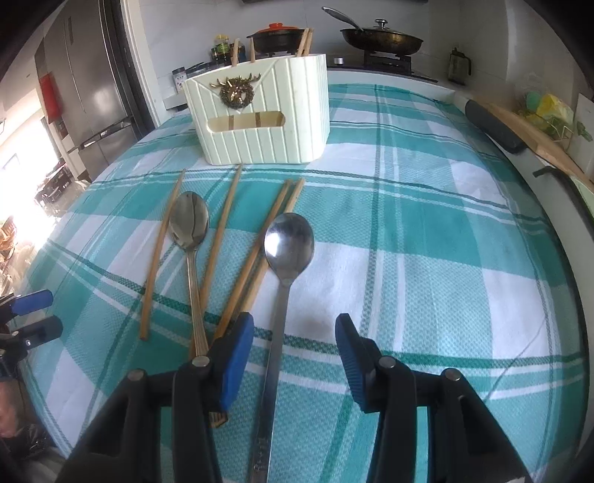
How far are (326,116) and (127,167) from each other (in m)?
0.396

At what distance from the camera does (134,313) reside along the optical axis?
147mm

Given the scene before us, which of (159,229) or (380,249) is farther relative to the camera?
(159,229)

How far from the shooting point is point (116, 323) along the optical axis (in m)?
0.142

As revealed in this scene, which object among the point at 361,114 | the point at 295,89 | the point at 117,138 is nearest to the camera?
the point at 295,89

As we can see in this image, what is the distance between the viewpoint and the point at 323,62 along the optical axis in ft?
0.640

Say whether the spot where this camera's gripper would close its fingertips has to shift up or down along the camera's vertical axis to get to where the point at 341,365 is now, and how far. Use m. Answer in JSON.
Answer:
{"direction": "down", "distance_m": 0.024}

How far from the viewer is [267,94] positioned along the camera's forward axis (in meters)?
0.183

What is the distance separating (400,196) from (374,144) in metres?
0.113

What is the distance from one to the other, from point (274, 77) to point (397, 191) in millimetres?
164

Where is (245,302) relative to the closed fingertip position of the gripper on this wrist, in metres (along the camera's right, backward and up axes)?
(-0.032, -0.015, 0.007)

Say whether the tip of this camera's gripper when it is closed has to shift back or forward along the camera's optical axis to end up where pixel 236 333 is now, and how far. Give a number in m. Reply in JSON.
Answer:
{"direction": "back", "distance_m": 0.034}

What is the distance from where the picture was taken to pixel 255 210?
0.202 meters

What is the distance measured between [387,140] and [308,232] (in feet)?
0.731

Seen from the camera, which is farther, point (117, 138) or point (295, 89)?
point (117, 138)

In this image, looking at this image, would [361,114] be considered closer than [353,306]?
No

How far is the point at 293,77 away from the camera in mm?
165

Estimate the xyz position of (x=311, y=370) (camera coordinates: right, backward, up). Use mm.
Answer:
(10, -117, -63)

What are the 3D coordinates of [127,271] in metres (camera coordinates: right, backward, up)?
(-0.159, -0.175, -0.013)

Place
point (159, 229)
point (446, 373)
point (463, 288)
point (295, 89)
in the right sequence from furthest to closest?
point (159, 229) → point (295, 89) → point (463, 288) → point (446, 373)

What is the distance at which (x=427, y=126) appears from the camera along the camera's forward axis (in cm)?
31.0

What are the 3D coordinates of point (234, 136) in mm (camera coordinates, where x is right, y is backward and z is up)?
(-69, -232, 140)

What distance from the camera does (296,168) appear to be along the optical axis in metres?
0.241

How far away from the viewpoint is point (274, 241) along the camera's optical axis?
15.6cm

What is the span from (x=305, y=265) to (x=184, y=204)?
0.126m

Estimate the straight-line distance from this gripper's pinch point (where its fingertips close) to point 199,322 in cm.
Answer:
6.2

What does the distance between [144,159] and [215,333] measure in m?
0.406
